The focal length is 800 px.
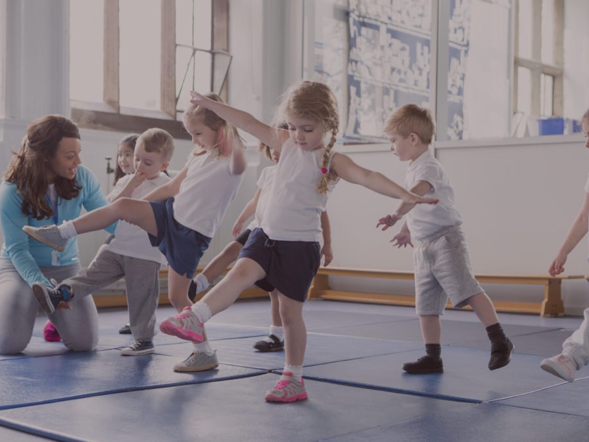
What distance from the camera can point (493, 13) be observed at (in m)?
7.98

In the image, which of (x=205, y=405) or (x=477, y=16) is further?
(x=477, y=16)

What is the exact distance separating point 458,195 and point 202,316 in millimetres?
4409

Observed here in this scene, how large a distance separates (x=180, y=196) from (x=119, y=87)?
13.1 feet

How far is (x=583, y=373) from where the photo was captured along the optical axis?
3329 mm

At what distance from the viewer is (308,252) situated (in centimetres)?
284

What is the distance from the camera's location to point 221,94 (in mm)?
7949

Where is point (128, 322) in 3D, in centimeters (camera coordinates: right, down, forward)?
(-107, 65, 514)

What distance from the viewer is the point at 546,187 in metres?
6.15

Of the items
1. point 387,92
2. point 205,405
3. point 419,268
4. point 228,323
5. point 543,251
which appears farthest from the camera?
point 387,92

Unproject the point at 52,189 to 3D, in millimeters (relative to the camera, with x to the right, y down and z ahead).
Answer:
(-1192, -156, 3933)

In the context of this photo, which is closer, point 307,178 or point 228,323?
point 307,178

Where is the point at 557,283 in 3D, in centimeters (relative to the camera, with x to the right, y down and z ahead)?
(194, 46, 587)

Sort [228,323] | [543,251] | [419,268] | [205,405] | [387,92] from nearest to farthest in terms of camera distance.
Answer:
[205,405] < [419,268] < [228,323] < [543,251] < [387,92]

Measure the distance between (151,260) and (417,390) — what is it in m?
1.57

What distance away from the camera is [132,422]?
2377 mm

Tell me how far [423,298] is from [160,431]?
1515mm

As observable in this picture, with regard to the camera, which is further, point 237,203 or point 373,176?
point 237,203

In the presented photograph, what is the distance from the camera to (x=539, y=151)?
6203 millimetres

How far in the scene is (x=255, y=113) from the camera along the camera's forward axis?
781cm

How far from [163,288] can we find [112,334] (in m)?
1.84

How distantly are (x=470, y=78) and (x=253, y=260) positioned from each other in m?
5.30

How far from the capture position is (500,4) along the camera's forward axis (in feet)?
26.5
